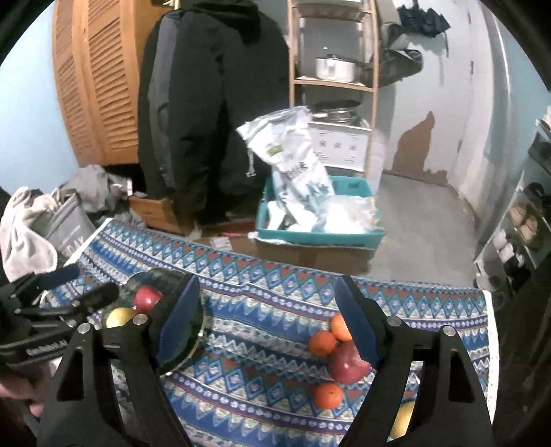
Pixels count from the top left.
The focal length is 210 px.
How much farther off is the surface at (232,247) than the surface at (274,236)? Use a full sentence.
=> Measured from the camera, the surface at (232,247) sits behind the surface at (274,236) by 0.225 m.
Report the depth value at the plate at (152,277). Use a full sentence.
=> From where the picture was taken, the plate at (152,277) is about 0.429 m away.
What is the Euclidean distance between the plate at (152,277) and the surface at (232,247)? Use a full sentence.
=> Going straight from the plate at (152,277) to the surface at (232,247) covers 0.385 m.
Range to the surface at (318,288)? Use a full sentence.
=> Looking through the camera, the surface at (318,288) is about 0.389 m away.
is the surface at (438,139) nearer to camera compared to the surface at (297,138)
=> No.
